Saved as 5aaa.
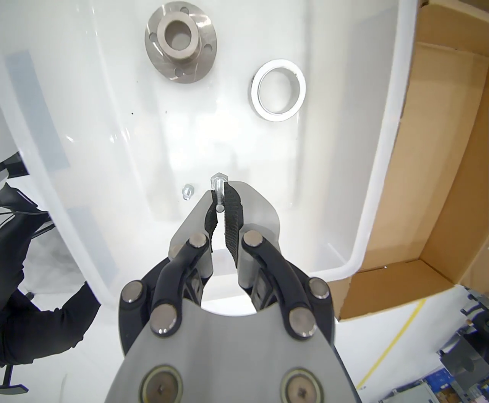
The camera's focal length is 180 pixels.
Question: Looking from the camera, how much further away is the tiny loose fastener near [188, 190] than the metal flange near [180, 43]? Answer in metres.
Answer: 0.067 meters.

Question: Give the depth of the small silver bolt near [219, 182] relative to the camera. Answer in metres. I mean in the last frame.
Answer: 0.129 meters.

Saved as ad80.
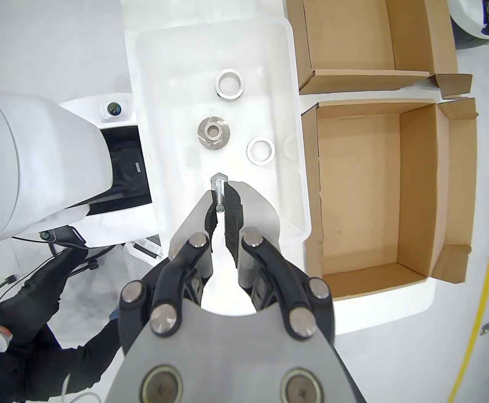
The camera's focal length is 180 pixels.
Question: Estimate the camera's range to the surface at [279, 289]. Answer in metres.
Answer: 0.068 meters.

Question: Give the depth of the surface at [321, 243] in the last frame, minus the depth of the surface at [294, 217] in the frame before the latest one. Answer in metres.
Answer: 0.057 meters.

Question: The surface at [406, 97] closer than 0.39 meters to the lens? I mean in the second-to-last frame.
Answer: Yes.

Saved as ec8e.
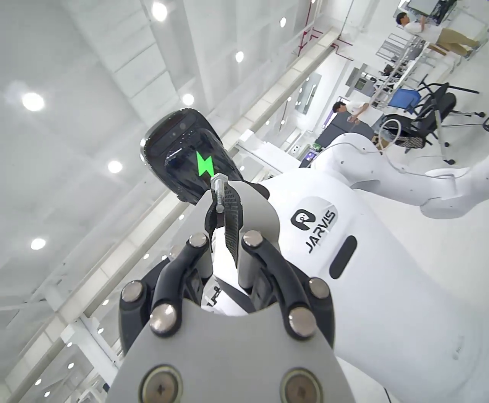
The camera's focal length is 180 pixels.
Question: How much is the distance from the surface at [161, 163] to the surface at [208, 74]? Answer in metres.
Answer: 3.617 meters.

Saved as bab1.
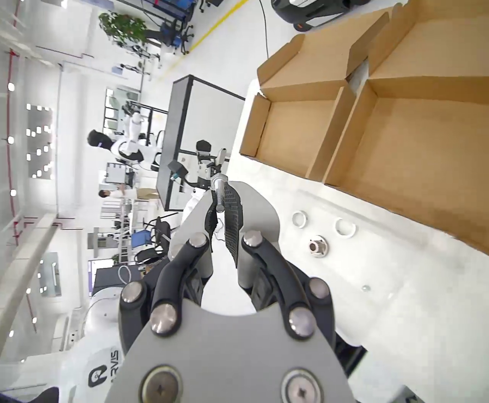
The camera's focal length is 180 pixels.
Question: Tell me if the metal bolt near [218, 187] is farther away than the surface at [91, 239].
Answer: No.

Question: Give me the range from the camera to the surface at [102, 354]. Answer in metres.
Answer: 0.308 meters.

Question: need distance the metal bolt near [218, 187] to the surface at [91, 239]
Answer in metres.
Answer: 5.788 meters.

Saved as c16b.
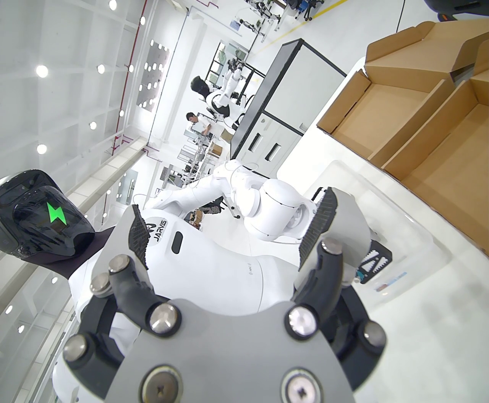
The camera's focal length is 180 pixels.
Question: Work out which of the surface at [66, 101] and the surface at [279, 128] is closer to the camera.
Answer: The surface at [279, 128].

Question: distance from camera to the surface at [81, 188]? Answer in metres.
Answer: 4.058 meters.

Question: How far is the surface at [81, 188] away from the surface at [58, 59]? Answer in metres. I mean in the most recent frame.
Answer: 2.508 meters.

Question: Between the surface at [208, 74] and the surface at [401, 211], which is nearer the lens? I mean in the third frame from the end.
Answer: The surface at [401, 211].

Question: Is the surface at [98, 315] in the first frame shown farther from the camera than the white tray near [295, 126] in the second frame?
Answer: Yes.

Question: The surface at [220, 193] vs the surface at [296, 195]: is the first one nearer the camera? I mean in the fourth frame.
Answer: Yes.

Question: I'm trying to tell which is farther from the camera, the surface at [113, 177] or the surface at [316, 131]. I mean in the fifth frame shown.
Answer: The surface at [113, 177].

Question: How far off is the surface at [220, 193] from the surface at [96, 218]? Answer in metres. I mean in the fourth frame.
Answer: 5.922 meters.

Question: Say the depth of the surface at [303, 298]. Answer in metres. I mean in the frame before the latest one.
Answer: 0.063 meters.

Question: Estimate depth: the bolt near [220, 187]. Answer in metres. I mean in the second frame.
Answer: 0.130 meters.

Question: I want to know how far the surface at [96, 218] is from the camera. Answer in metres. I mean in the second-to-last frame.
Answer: 4.798 meters.

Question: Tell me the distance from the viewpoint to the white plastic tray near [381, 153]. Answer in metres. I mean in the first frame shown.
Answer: 0.102 meters.

